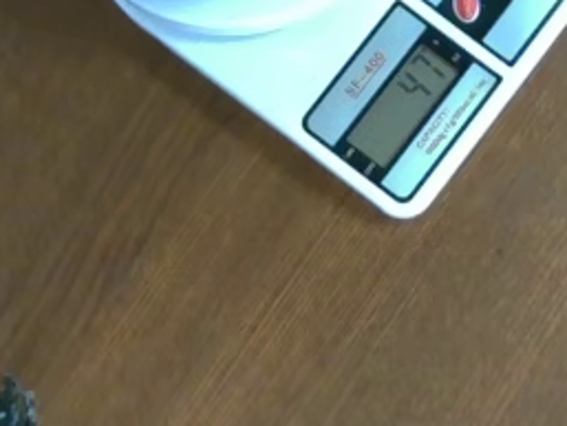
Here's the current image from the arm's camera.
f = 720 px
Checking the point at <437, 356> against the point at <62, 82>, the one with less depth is the point at <437, 356>.
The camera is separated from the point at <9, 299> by 33.8 cm.
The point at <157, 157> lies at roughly 33.2 cm from the camera.
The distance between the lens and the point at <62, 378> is 32.7 cm.
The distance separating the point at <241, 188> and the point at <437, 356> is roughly 11.2 cm.
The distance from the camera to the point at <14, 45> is 35.5 cm.
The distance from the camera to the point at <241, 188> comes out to 32.2 cm.
